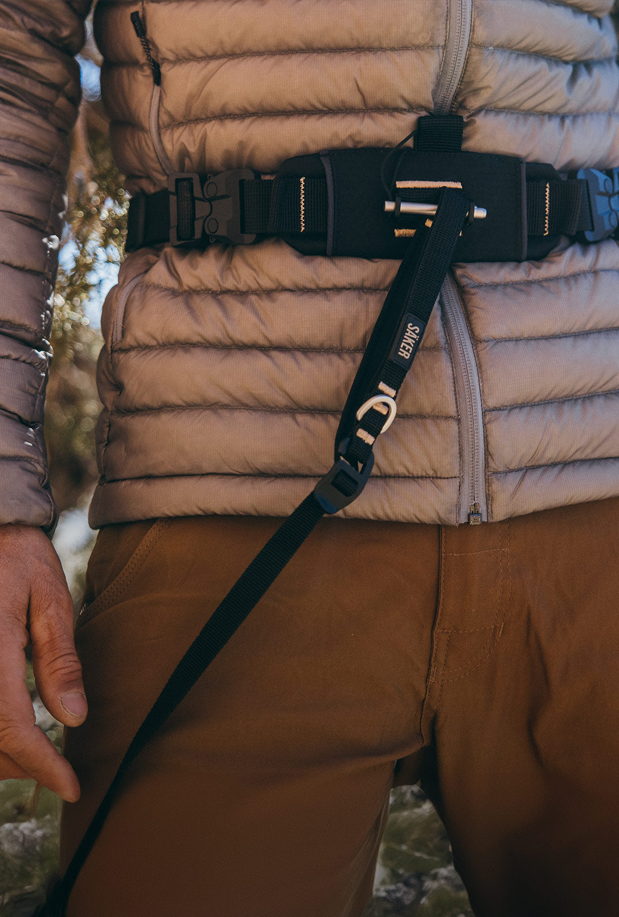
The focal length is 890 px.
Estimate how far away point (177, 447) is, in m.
0.588
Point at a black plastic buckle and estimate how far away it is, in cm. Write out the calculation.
Position in the image: (207, 207)
Edge pixels: (169, 213), (241, 203)
Size in the image = √((241 - 169)² + (213 - 203)²) = 73 px
Actual size ≈ 4.8 cm
Depth = focal length × actual size / size in the image = 890 × 4.8 / 73 = 58.5 cm
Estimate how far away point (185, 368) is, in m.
0.589
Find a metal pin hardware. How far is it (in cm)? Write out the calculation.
Position in the image: (426, 209)
Edge pixels: (385, 206), (487, 214)
Size in the image = √((487 - 385)² + (214 - 206)²) = 102 px
Actual size ≈ 6.4 cm
Depth = focal length × actual size / size in the image = 890 × 6.4 / 102 = 55.8 cm
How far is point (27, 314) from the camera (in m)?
0.614
